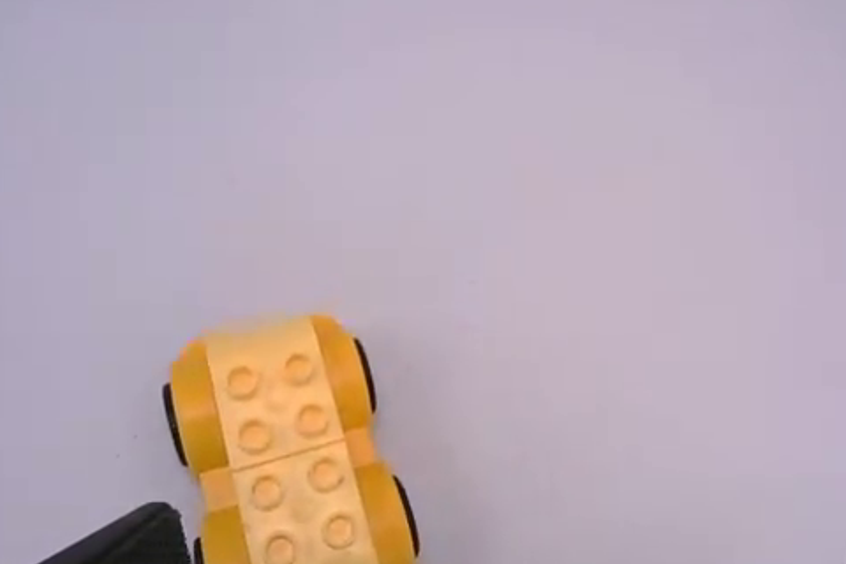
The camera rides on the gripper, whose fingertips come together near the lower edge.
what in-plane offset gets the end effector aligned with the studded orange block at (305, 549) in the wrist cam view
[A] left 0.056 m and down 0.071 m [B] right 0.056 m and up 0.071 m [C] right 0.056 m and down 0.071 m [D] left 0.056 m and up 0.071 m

A

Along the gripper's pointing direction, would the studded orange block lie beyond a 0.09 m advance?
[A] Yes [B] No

B

